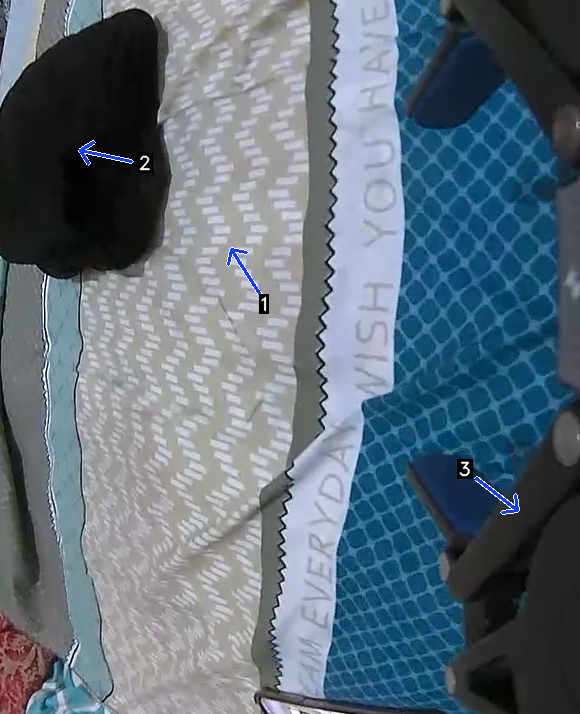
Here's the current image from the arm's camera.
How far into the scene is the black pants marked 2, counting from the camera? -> 34.8 centimeters
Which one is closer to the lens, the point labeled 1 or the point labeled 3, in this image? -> the point labeled 3
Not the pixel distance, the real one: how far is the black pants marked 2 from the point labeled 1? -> 15.2 centimeters
